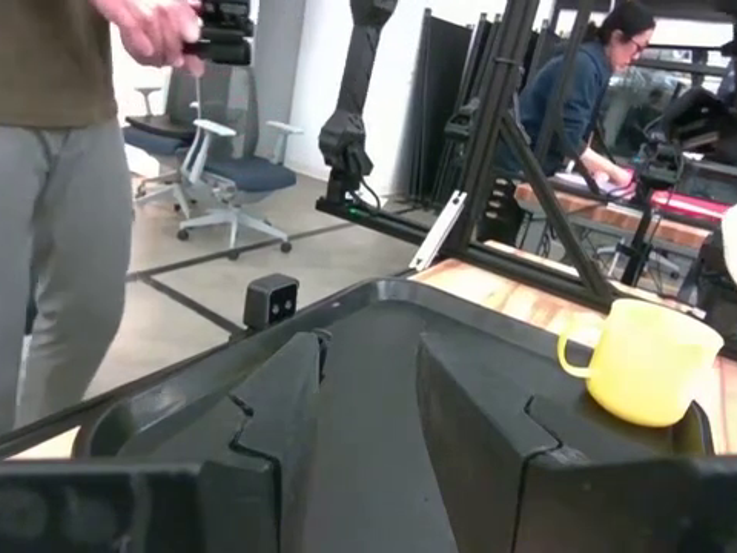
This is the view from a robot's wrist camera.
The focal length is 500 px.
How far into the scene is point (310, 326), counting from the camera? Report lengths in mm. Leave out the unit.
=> 480
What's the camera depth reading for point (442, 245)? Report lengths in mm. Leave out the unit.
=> 794
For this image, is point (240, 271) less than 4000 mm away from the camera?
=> yes
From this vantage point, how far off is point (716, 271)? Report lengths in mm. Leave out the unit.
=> 658
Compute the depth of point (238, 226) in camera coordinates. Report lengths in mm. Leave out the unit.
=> 3389
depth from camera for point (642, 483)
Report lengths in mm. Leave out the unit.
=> 43
